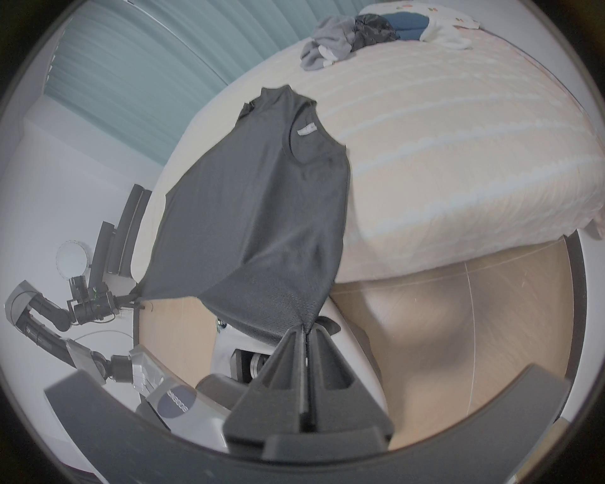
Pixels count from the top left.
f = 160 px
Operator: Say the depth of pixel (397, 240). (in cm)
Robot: 16.5 cm
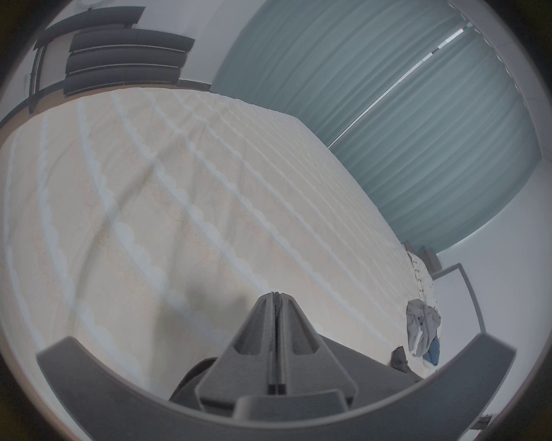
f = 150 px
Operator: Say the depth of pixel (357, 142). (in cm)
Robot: 118.4 cm
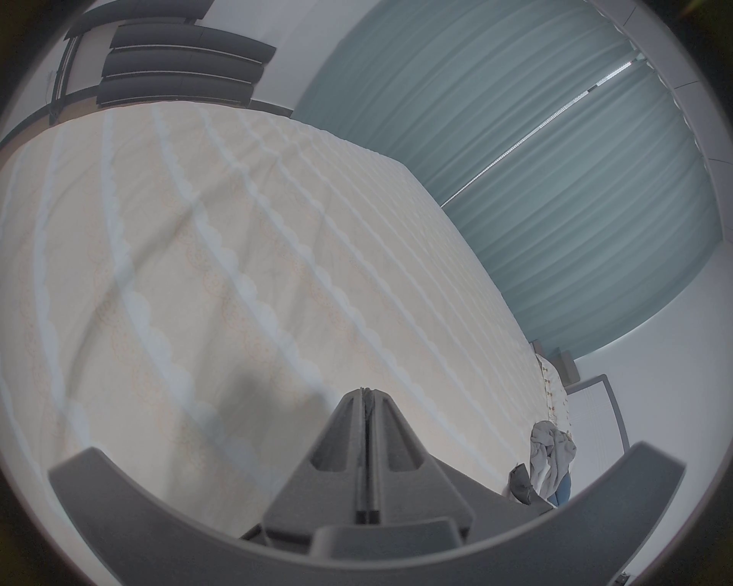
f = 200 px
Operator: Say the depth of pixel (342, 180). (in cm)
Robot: 36.1 cm
